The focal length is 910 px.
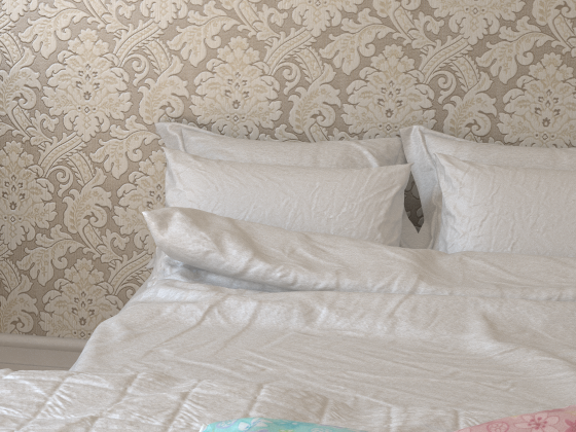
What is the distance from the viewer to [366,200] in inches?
74.7

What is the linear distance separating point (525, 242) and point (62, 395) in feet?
3.48

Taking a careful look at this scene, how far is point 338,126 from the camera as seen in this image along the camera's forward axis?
2187 mm

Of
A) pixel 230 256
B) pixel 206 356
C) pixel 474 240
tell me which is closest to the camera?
pixel 206 356

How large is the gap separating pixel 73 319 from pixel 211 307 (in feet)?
2.94

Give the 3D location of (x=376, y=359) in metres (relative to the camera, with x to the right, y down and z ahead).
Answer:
(0.14, 0.22, 1.44)

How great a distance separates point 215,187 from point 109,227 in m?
0.48

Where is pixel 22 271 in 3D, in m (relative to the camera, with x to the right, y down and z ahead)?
(-0.68, 0.14, 2.34)

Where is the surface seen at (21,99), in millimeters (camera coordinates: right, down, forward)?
(-663, -290, 2240)

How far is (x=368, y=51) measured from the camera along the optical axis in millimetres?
2142

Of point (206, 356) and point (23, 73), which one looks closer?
point (206, 356)

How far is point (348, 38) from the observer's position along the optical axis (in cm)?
214

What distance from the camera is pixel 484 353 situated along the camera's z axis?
58.1 inches

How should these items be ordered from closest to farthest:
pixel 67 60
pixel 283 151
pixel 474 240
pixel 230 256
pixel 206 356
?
pixel 206 356 < pixel 230 256 < pixel 474 240 < pixel 283 151 < pixel 67 60

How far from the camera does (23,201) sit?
2298 millimetres

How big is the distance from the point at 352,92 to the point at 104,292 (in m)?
0.81

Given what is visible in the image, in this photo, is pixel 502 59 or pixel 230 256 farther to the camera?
pixel 502 59

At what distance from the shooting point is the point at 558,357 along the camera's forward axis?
1439mm

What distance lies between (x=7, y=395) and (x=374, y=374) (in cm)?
54

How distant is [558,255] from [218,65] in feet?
2.98

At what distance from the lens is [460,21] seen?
211cm

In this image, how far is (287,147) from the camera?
206 cm

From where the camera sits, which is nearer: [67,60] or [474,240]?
[474,240]
